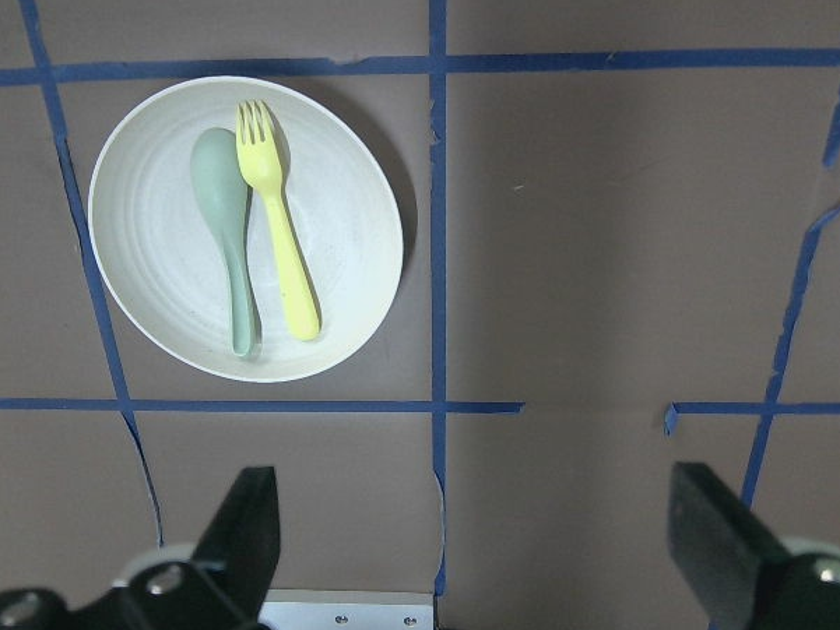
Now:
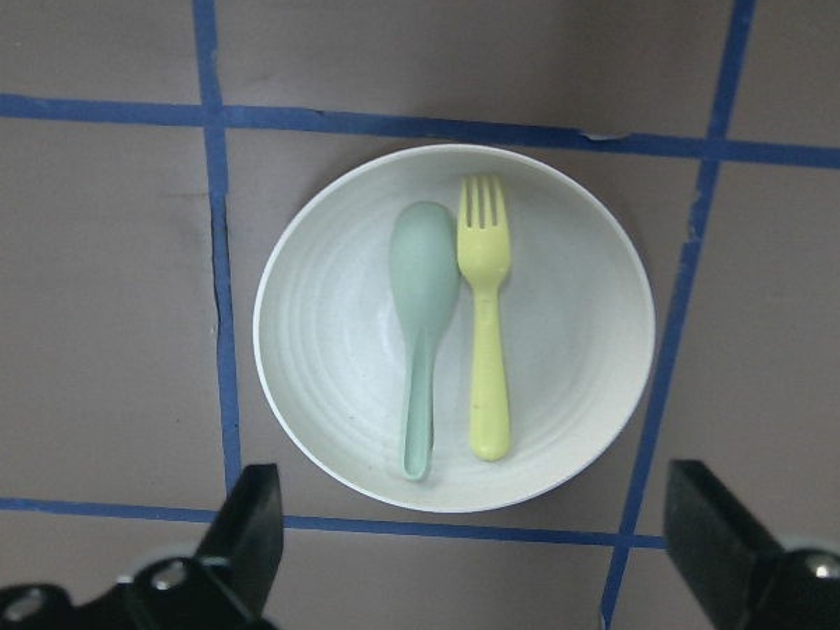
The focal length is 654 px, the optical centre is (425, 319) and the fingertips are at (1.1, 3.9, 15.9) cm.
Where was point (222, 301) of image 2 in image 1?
[79, 222]
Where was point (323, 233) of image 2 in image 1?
[138, 160]
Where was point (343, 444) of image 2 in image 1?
[188, 334]
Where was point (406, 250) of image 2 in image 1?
[199, 167]
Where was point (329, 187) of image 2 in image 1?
[124, 119]
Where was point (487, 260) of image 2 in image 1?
[263, 170]
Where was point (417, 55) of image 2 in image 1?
[187, 10]
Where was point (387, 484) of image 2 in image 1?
[224, 363]
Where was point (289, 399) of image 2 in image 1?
[134, 297]
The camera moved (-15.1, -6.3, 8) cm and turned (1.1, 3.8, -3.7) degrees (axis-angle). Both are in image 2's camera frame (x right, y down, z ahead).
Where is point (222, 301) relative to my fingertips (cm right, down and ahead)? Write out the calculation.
Same point in image 1: (79, 222)
Lens distortion: small
Corrected for the turn = (79, 222) rotated by (-1.1, -3.8, 3.7) degrees = (30, 207)
Disparity in x = 30 - 222 = -192 px
Pixels from centre = 30 - 425 = -395 px
Depth = (focal length * move right - pixels from centre * move ahead) / disparity = (654 * (-15.1) - (-395) * 8) / (-192) = (-9875.4 - (-3160)) / (-192) = -6715.4 / (-192) = 35.0 cm
Right of the camera = (x - centre x) * depth / focal length = (222 - 425) * 35.0 / 654 = -10.9 cm
Down from the camera = (y - centre y) * depth / focal length = (301 - 319) * 35.0 / 654 = -1.0 cm
From the fingertips = (right, down, depth) - fingertips = (-10.9, -1.0, 35.0) - (1.1, 3.9, 15.9) = (-12.0, -4.9, 19.1) cm
Is that point where the fingertips would close? no
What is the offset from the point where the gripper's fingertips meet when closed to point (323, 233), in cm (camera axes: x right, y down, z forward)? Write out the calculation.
Same point in image 1: (138, 160)
Lens distortion: small
Corrected for the turn = (138, 160) rotated by (-1.1, -3.8, 3.7) degrees = (97, 148)
Disparity in x = 97 - 323 = -226 px
Pixels from centre = 97 - 425 = -328 px
Depth = (focal length * move right - pixels from centre * move ahead) / disparity = (654 * (-15.1) - (-328) * 8) / (-226) = (-9875.4 - (-2624)) / (-226) = -7251.4 / (-226) = 32.1 cm
Right of the camera = (x - centre x) * depth / focal length = (323 - 425) * 32.1 / 654 = -5.0 cm
Down from the camera = (y - centre y) * depth / focal length = (233 - 319) * 32.1 / 654 = -4.2 cm
From the fingertips = (right, down, depth) - fingertips = (-5.0, -4.2, 32.1) - (1.1, 3.9, 15.9) = (-6.1, -8.1, 16.2) cm
Is that point where the fingertips would close? no
